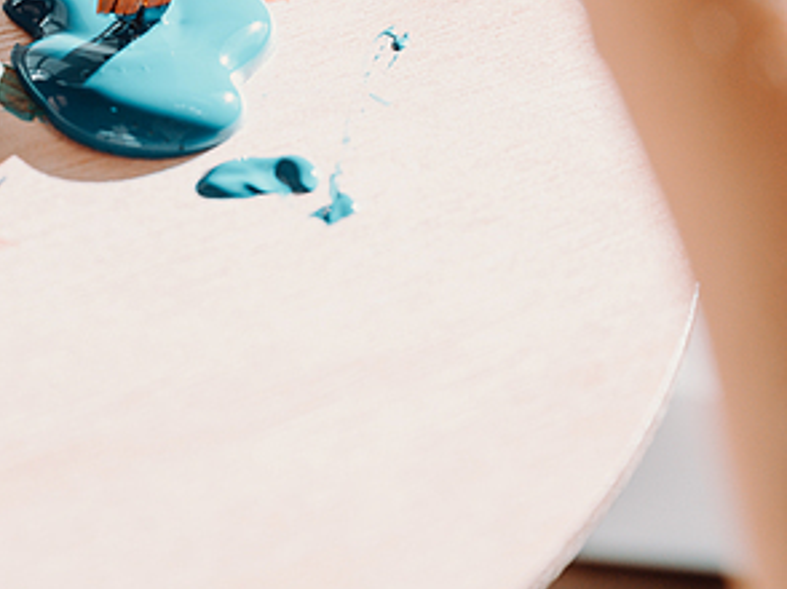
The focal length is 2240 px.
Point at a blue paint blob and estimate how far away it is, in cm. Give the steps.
Position in the image: (140, 62)
Edges: (14, 52), (252, 70)
Size in the image = sqrt((252 - 14)^2 + (70 - 52)^2) = 239 px
Actual size ≈ 3.5 cm
Distance from the camera = focal length * actual size / size in the image = 2240 * 3.5 / 239 = 32.8 cm
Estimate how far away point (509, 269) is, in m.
0.289
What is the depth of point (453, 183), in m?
0.307
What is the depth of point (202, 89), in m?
0.324
